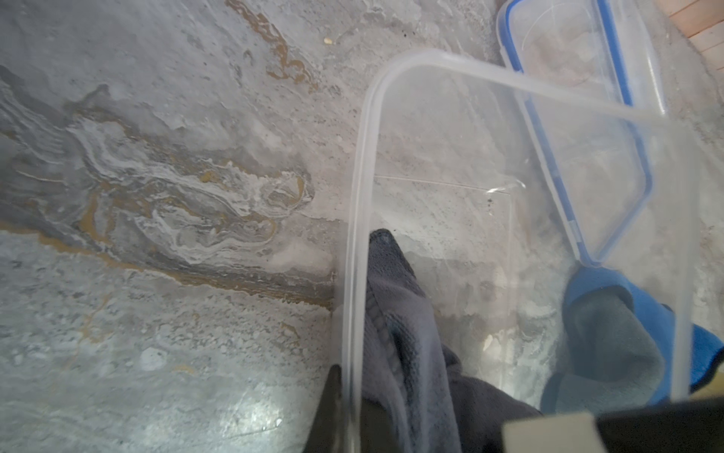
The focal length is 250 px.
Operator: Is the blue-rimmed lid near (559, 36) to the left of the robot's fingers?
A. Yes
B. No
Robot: B.
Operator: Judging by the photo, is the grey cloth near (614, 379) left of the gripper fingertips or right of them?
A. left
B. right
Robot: B.
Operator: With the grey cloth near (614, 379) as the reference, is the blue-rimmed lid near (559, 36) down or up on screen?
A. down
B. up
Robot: B.
